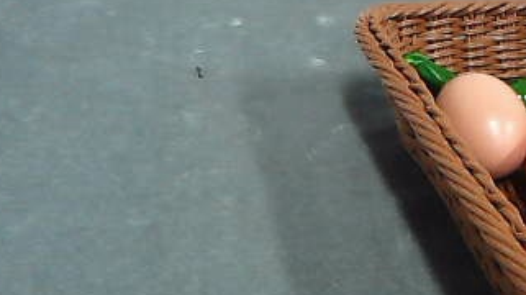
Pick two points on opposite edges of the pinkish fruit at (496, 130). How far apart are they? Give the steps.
Physical span ≈ 5.4 cm
Endpoints: (460, 75), (520, 165)
Span in pixels = √((520 - 460)² + (165 - 75)²) = 108 px
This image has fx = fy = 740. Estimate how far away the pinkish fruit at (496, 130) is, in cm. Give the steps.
Depth = focal length × physical span / span in pixels = 740 × 5.4 / 108 = 37.0 cm
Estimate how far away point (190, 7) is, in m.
0.561
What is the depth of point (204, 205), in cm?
35.5
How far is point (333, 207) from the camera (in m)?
0.359
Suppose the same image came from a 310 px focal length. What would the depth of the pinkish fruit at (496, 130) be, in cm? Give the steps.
Depth = focal length × physical span / span in pixels = 310 × 5.4 / 108 = 15.5 cm
